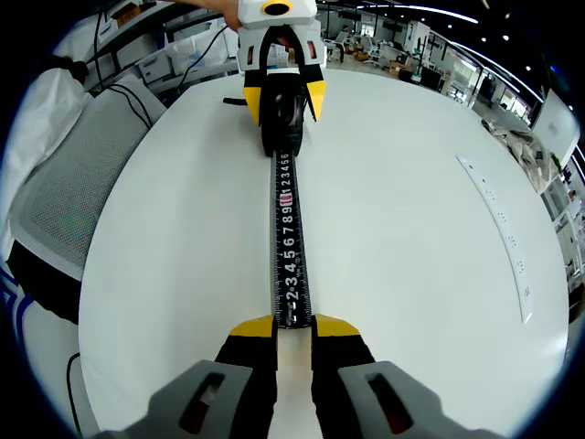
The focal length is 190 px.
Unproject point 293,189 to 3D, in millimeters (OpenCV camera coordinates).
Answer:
(-2, -32, 165)

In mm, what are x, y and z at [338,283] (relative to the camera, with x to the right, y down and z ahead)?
(32, 44, 140)

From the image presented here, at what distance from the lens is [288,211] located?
153mm

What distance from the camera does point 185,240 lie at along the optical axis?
0.517 ft

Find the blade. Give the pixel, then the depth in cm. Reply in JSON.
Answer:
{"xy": [289, 229], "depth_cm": 14.6}

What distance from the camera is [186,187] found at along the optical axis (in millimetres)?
191

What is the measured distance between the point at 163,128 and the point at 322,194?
1.119ft

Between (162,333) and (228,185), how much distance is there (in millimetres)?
158

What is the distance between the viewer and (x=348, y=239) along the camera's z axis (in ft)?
0.522

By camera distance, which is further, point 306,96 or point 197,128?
point 197,128

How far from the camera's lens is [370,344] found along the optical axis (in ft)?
0.379

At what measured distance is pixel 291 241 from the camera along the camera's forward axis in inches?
5.56

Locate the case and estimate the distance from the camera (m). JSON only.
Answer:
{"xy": [281, 114], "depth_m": 0.164}

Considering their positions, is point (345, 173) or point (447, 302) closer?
point (447, 302)

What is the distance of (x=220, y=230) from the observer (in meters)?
0.164

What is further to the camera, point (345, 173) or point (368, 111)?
point (368, 111)

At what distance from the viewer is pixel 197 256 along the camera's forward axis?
0.494 feet

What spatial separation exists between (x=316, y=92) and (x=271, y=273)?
0.189 m

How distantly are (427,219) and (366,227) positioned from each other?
0.075 metres
